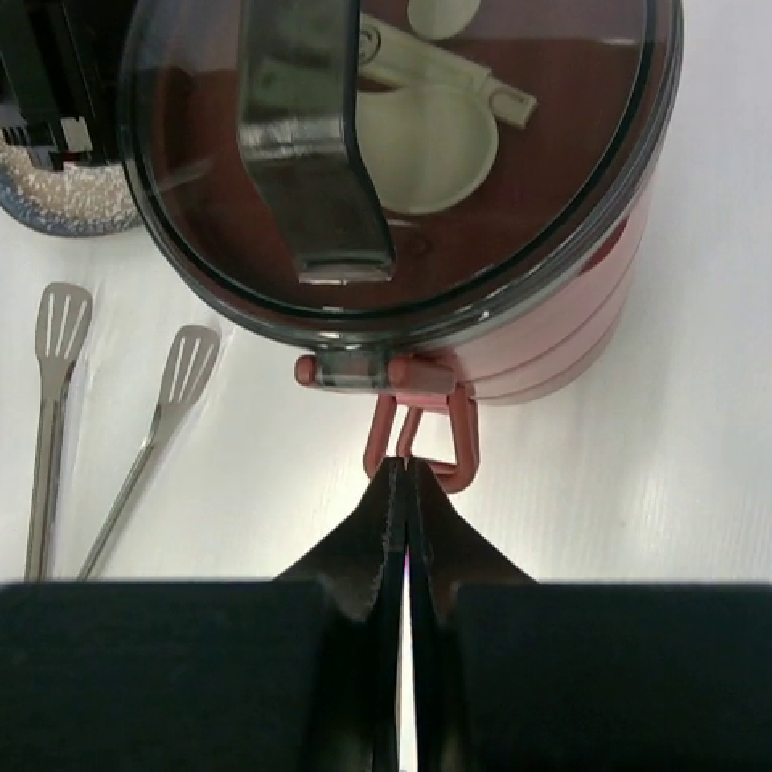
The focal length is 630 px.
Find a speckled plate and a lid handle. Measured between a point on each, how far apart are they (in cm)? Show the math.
Speckled plate: at (76, 201), depth ≈ 47.0 cm
Lid handle: at (298, 44), depth ≈ 11.0 cm
Offset in the image plane ≈ 24.8 cm
Depth offset = 47.0 − 11.0 = 36.0 cm
Total distance = √(offset in the image plane² + depth offset²) = √(24.8² + 36.0²) = 43.7 cm
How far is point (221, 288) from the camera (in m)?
0.15
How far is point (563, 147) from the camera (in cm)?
13.5
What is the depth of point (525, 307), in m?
0.14
